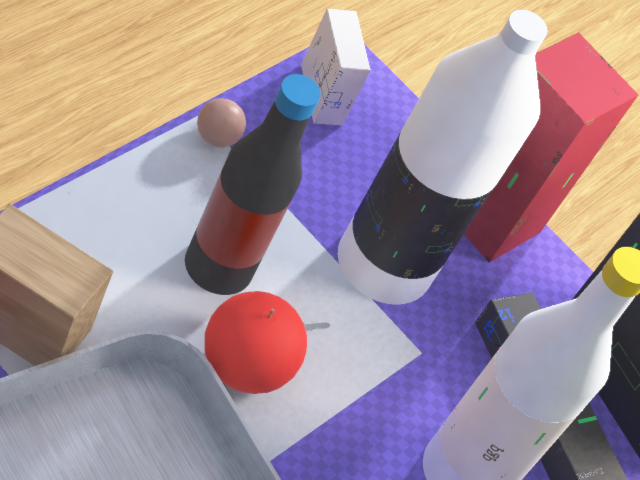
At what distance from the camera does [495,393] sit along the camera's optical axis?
1226 mm

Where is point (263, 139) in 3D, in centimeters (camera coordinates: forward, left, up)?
(124.9, 4.3, 7.6)

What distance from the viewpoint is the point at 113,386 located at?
4.231ft

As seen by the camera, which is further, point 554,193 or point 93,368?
point 554,193

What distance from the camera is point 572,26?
3189 mm

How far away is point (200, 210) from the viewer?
142.1 centimetres

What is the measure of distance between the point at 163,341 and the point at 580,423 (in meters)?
0.35

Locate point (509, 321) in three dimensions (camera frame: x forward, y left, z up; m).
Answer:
(1.407, -0.161, -0.069)

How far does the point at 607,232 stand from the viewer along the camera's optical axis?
114.16 inches

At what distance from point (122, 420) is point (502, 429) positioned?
291mm

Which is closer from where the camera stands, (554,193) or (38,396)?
(38,396)

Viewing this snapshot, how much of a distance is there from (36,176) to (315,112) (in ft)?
3.79

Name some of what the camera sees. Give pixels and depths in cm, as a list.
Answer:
- box (553,144): 137.0 cm

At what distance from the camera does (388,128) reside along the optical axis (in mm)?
1547

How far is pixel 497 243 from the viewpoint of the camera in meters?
1.47

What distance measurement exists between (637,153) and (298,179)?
1861 millimetres

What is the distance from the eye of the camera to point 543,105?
4.467 ft

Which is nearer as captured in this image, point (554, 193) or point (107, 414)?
point (107, 414)
